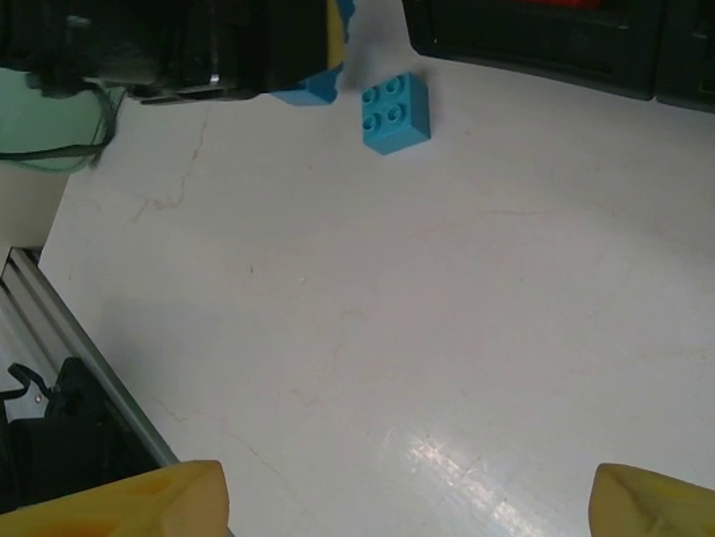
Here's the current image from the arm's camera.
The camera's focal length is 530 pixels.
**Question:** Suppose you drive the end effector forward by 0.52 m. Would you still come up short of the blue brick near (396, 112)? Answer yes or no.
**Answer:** no

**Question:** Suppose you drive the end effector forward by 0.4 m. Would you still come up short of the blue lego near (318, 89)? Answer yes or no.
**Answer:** no

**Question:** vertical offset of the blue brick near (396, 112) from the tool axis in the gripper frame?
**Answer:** up by 0.035 m

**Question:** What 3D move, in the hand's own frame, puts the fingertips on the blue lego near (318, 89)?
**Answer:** left by 0.049 m, up by 0.044 m, forward by 0.237 m

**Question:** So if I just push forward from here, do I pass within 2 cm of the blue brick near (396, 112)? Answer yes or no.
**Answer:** no

